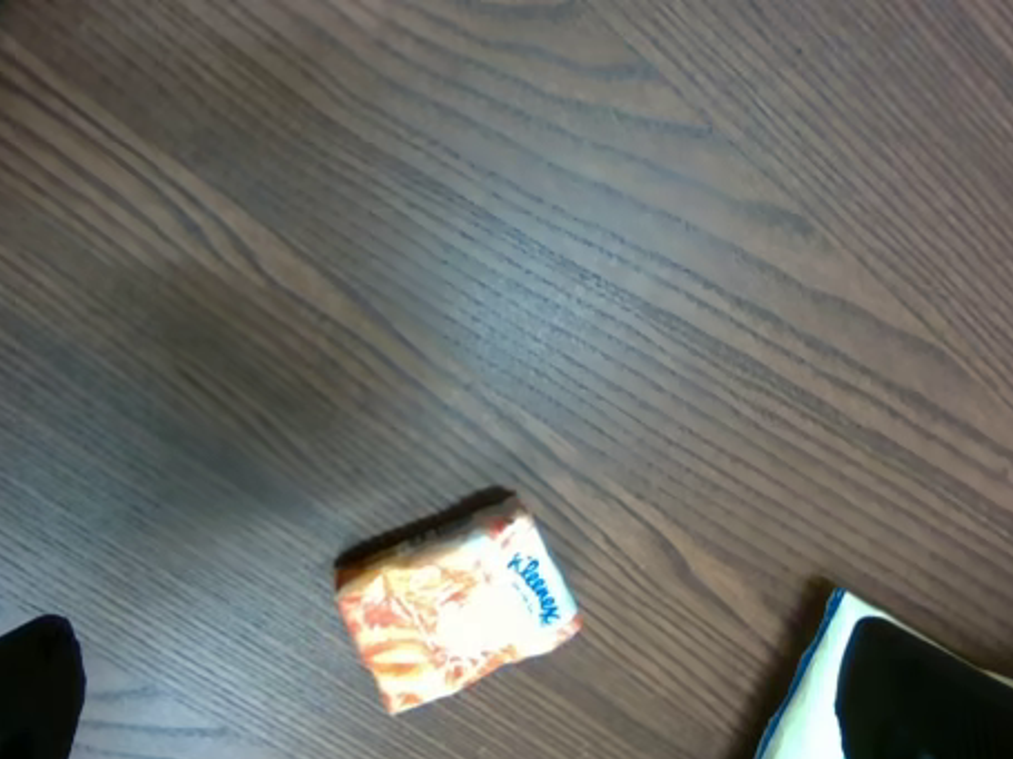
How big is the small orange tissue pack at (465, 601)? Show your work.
Physical span ≈ 7.2 cm
Edge pixels: (358, 647), (553, 565)
Span in pixels = √((553 - 358)² + (647 - 565)²) = 212 px
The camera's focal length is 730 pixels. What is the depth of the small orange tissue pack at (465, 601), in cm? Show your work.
Depth = focal length × physical span / span in pixels = 730 × 7.2 / 212 = 24.8 cm
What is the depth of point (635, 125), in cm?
24.9
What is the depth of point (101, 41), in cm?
22.1
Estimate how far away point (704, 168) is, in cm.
25.6
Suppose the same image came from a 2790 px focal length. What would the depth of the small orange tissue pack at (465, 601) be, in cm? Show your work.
Depth = focal length × physical span / span in pixels = 2790 × 7.2 / 212 = 94.8 cm
